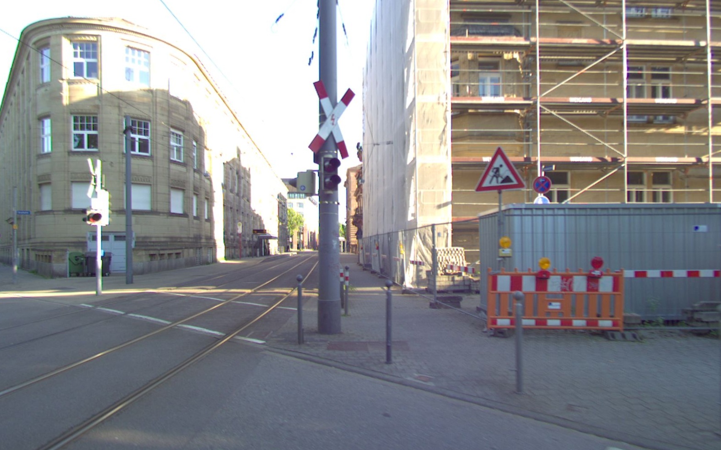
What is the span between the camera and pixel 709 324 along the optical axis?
24.4 feet

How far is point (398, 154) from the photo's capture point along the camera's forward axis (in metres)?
18.6

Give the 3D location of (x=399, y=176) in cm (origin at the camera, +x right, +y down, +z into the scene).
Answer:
(153, -191, 1846)

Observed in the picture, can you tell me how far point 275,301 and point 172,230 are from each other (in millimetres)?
21934

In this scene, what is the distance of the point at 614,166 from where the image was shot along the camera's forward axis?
16.5 metres

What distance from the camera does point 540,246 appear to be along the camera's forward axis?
8.25 metres

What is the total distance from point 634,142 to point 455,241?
789cm

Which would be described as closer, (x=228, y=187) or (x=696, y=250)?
(x=696, y=250)

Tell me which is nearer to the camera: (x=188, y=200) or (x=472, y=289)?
(x=472, y=289)

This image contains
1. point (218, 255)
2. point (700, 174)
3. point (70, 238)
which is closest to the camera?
point (700, 174)

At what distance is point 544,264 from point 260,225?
64.8m

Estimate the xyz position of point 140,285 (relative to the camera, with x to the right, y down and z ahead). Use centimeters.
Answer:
(-985, 264, 2018)

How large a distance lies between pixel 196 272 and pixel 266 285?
45.9 feet

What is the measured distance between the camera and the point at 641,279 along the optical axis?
742 cm

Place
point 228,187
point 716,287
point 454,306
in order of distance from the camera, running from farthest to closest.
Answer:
point 228,187 → point 454,306 → point 716,287

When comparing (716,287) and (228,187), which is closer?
(716,287)

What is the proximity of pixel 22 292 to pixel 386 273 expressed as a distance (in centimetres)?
1510

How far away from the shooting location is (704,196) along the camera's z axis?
17.9m

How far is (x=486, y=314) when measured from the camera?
9.61 m

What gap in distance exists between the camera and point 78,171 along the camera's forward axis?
1139 inches

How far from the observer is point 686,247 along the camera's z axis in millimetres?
8424

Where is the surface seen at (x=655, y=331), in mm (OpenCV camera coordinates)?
(5180, 1823, 8065)

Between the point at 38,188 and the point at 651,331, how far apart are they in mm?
34687
